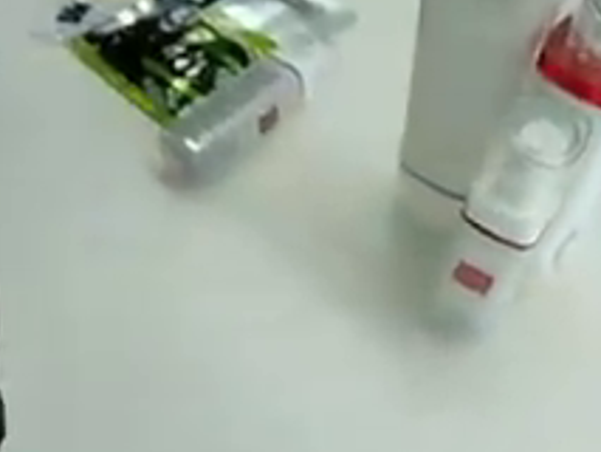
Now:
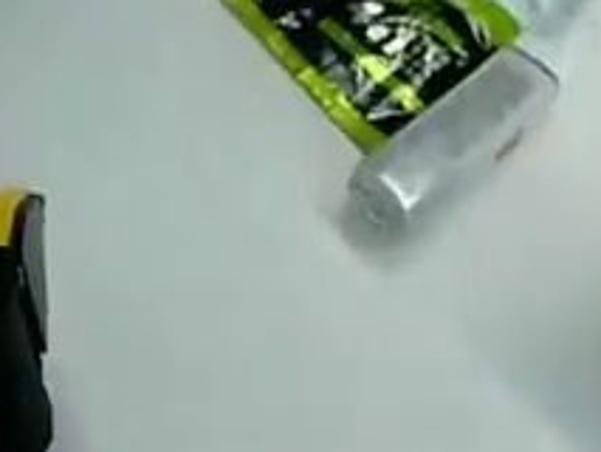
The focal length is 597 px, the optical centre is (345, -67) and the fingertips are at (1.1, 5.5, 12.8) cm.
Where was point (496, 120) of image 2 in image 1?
[251, 96]
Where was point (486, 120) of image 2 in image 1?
[245, 96]
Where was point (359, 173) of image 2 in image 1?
[164, 135]
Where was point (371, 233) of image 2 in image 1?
[180, 182]
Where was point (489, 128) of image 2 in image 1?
[247, 101]
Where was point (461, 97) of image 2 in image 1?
[229, 87]
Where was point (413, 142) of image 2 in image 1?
[197, 116]
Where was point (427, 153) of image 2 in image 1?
[207, 122]
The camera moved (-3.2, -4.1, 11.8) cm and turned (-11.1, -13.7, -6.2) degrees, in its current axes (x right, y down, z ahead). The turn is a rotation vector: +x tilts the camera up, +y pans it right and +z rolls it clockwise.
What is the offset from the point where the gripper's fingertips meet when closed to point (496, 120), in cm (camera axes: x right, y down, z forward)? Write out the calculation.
In image 1: (251, 96)
Lens distortion: large, but it has little effect on this depth
Corrected for the turn = (251, 96) rotated by (11.1, 13.7, 6.2) degrees = (385, -28)
Parallax in y = -28 - 120 = -148 px
Pixels from centre = -28 - (-67) = 39 px
Depth = (focal length * move down - pixels from centre * move ahead) / parallax = (597 * (-4.1) - 39 * 11.8) / (-148) = (-2447.7 - 460.2) / (-148) = -2907.9 / (-148) = 19.6 cm
Right of the camera: about 5.2 cm
Down from the camera: about 6.5 cm
From the fingertips = (right, down, depth) - fingertips = (5.2, 6.5, 19.6) - (1.1, 5.5, 12.8) = (4.1, 1.0, 6.8) cm
Between the fingers? no
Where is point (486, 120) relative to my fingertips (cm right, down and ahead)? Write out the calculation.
In image 1: (245, 96)
Lens distortion: large, but it has little effect on this depth
Corrected for the turn = (245, 96) rotated by (11.1, 13.7, 6.2) degrees = (380, -29)
Parallax in y = -29 - 120 = -149 px
Pixels from centre = -29 - (-67) = 38 px
Depth = (focal length * move down - pixels from centre * move ahead) / parallax = (597 * (-4.1) - 38 * 11.8) / (-149) = (-2447.7 - 448.4) / (-149) = -2896.1 / (-149) = 19.4 cm
Right of the camera: about 4.8 cm
Down from the camera: about 6.4 cm
From the fingertips = (right, down, depth) - fingertips = (4.8, 6.4, 19.4) - (1.1, 5.5, 12.8) = (3.7, 0.9, 6.6) cm
Between the fingers? no
